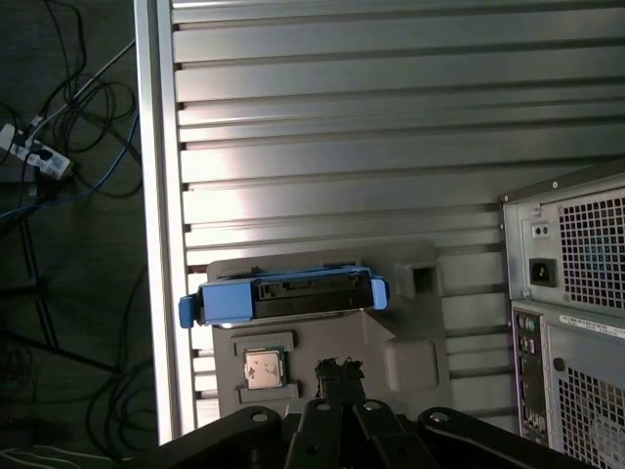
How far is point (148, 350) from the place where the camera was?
3.851 feet

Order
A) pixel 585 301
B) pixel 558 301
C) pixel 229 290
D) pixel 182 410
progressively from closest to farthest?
pixel 229 290 → pixel 585 301 → pixel 558 301 → pixel 182 410

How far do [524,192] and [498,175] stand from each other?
0.05m

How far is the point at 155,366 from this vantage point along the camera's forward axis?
14.29 inches

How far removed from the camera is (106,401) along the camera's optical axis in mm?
1168

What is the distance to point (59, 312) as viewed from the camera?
1.17 meters

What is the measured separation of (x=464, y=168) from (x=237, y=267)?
23.9 cm

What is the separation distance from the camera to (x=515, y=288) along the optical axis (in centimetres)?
36.2

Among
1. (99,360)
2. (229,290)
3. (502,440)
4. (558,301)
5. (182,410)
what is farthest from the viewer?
(99,360)

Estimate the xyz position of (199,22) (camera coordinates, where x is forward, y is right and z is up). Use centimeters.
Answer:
(37.7, -11.1, 21.3)

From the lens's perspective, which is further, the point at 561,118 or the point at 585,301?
the point at 561,118

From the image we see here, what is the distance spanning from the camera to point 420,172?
376 millimetres

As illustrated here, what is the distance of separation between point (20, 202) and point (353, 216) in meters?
1.17

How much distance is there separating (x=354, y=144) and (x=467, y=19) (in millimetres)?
172

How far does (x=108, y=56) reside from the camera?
1205mm

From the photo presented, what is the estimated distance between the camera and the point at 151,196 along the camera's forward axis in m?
0.37

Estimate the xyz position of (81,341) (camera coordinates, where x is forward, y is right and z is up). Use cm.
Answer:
(116.8, -70.4, -31.1)

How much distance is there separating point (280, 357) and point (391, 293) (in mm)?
118

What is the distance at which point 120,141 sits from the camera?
1195mm

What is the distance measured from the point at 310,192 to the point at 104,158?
3.478 ft

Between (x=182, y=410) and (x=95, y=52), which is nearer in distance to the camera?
(x=182, y=410)

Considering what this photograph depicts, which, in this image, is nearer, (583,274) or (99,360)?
(583,274)

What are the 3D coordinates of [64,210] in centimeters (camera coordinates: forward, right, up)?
(117.9, -76.2, 8.9)
